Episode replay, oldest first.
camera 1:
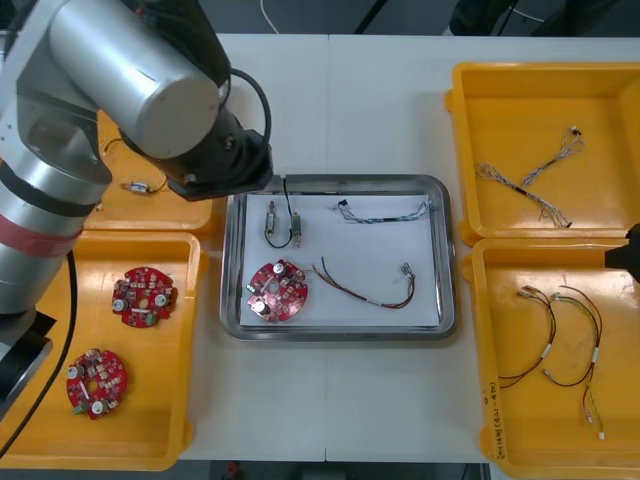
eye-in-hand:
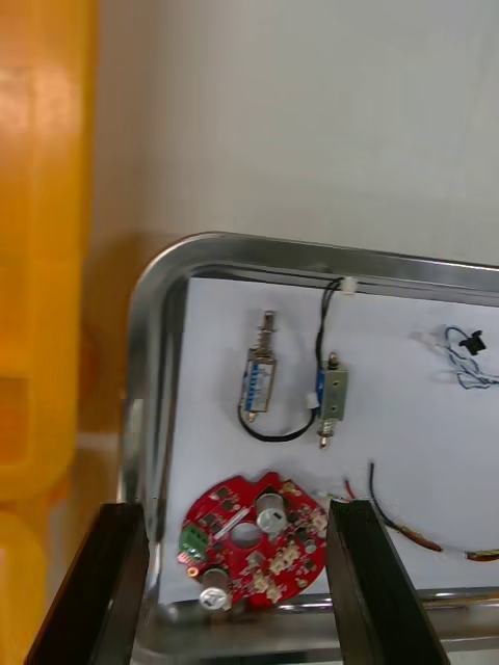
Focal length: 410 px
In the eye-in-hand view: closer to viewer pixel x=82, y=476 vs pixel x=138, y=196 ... pixel x=138, y=196
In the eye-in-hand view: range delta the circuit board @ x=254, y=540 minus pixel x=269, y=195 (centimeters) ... 5
